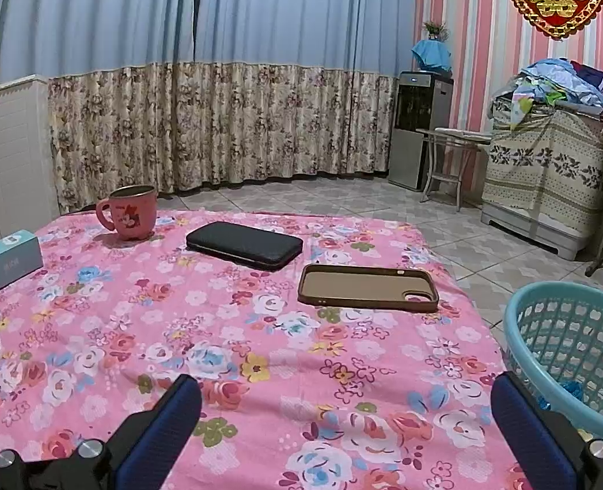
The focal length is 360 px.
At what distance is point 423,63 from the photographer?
8.520ft

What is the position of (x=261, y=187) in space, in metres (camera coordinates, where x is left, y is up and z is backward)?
(0.317, 0.447, -2.734)

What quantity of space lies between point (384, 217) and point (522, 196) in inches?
34.92

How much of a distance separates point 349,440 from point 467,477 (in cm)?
8.0

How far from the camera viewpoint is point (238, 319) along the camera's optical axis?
0.33 metres

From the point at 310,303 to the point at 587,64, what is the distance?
102.78 inches

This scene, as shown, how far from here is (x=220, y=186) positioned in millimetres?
2732

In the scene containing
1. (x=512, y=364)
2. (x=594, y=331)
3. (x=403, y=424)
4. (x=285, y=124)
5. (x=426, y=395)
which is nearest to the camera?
(x=403, y=424)

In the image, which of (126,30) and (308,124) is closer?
(126,30)

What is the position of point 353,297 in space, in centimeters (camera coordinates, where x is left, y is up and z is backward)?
(-5.5, -5.5, -36.8)

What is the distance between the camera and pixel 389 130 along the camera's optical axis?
3075 millimetres

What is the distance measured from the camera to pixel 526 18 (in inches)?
74.18

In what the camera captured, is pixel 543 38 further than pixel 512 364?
Yes

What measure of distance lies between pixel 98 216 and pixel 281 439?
47.2cm

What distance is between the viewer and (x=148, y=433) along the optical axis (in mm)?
74

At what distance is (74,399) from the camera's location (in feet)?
0.70

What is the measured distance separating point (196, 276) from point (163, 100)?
2174 millimetres

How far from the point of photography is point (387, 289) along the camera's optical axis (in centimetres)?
38.4

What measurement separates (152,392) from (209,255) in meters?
0.24

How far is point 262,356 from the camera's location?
267mm

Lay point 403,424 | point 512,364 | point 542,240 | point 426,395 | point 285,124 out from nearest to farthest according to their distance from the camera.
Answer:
1. point 403,424
2. point 426,395
3. point 512,364
4. point 542,240
5. point 285,124

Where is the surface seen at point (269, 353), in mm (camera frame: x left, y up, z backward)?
(26, -84, -269)

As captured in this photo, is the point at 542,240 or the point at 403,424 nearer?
the point at 403,424
